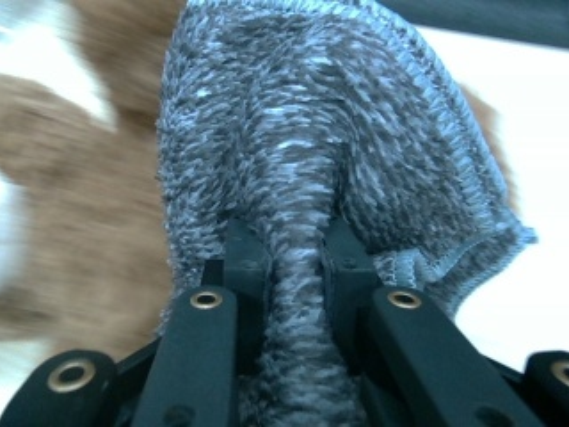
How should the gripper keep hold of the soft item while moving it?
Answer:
Keep the jaws closed on the bunched fabric
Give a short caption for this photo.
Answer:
Fuzzy cloth pinched in a gripper
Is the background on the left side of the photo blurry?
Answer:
Yes, the background on the left is blurred.
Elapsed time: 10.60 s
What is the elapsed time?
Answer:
10.60 s
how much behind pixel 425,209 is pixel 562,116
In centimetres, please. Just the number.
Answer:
22.2
